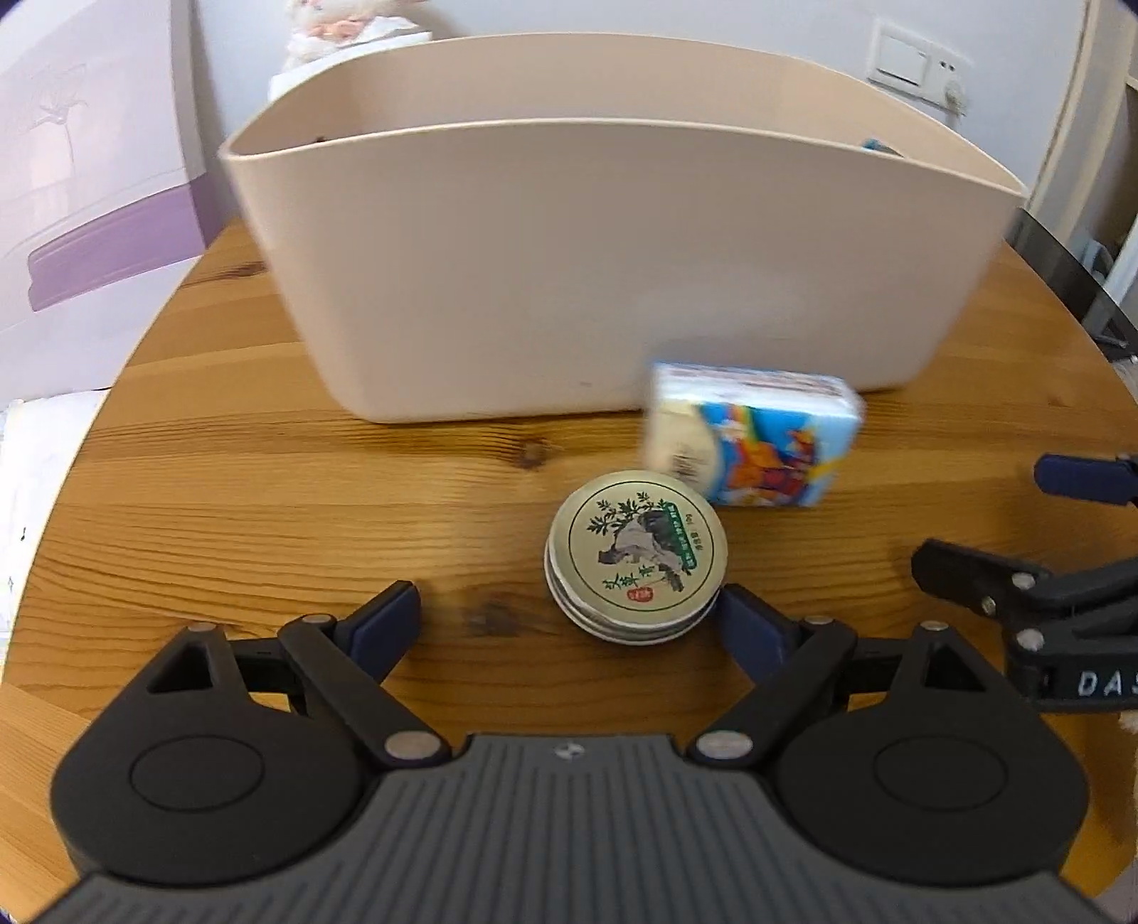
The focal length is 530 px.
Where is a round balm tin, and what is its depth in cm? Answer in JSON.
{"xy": [634, 550], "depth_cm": 13.9}
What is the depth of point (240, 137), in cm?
12.0
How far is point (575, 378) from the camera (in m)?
0.178
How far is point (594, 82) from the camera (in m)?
0.247
